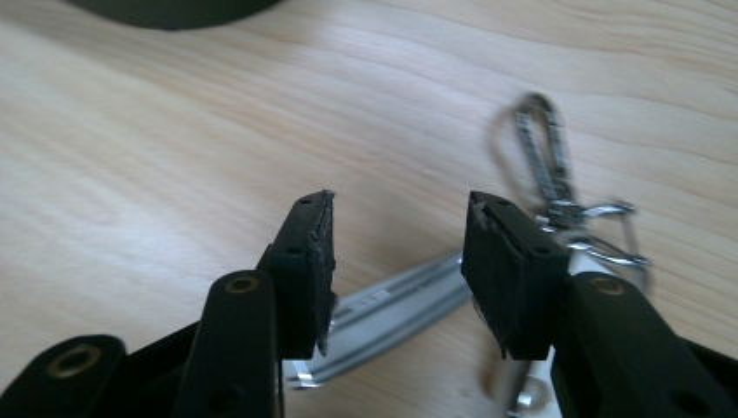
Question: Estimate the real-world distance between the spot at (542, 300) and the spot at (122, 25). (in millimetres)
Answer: 154mm

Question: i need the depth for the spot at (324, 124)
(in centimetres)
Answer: 13.1cm

